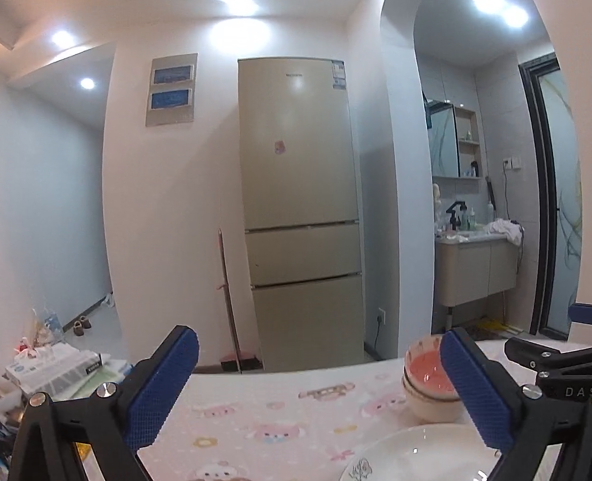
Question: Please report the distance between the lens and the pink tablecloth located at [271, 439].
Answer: Seen from the camera, the pink tablecloth located at [271, 439] lies at a depth of 1.1 ft.

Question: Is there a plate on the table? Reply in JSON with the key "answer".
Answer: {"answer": "yes"}

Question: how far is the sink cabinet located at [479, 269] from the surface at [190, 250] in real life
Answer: A string stretched from the surface at [190, 250] to the sink cabinet located at [479, 269] would measure 5.9 ft.

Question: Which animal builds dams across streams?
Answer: The beaver

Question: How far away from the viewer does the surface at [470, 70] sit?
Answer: The photo places the surface at [470, 70] at a depth of 6.4 ft.

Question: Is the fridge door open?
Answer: No, the fridge is closed.

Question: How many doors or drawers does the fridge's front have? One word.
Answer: Three

